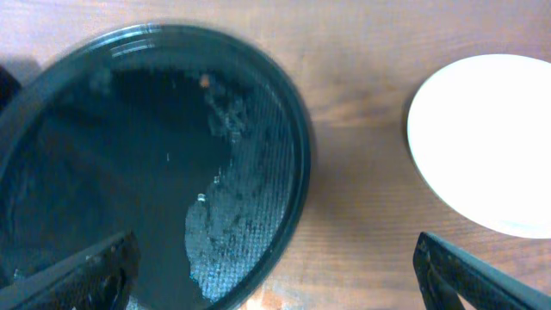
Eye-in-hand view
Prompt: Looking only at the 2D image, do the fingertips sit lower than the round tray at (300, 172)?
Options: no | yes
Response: yes

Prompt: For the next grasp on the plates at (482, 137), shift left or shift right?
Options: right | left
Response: right

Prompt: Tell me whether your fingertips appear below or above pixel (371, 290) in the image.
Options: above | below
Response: above

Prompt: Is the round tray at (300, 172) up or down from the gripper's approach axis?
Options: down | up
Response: down

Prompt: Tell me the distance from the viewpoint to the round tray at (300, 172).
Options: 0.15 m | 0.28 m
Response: 0.28 m

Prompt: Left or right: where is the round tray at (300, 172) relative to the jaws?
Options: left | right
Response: right

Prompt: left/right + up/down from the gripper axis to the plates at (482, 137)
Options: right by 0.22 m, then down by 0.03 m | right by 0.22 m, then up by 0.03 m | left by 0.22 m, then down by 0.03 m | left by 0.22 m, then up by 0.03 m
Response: right by 0.22 m, then down by 0.03 m

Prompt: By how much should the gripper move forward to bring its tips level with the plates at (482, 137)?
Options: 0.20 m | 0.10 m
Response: 0.20 m

